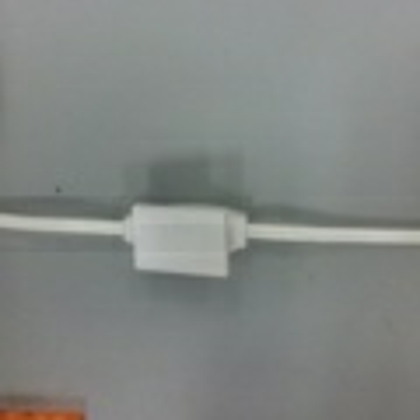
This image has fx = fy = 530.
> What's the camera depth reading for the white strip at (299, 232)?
That's 25 cm.
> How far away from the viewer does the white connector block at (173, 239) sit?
It's about 24 cm away.
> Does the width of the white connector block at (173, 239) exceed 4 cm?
no
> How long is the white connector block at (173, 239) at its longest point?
Looks like 5 cm.
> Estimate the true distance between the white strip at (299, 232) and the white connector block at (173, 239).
Close to 6 cm.
